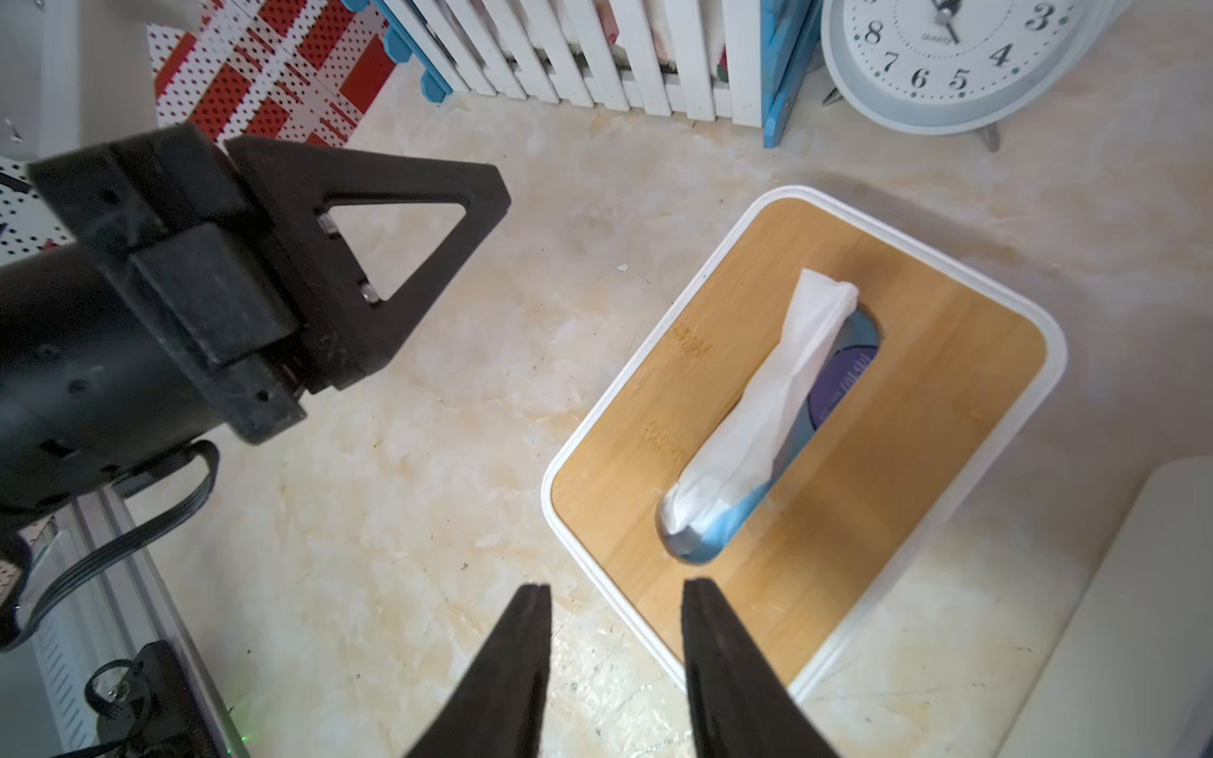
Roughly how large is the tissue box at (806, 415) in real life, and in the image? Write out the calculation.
Real size ≈ 18.7 cm
Endpoints: (635, 632), (937, 251)
Size in pixels = √((937 − 635)² + (632 − 251)²) = 486 px
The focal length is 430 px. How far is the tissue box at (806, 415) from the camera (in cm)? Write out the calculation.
Distance from the camera = focal length × real size / size in pixels = 430 × 18.7 / 486 = 16.5 cm
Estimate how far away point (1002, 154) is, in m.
0.223
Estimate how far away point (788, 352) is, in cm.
17.0
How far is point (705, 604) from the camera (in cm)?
8.3
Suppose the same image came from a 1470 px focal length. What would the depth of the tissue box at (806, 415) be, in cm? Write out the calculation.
Distance from the camera = focal length × real size / size in pixels = 1470 × 18.7 / 486 = 56.6 cm
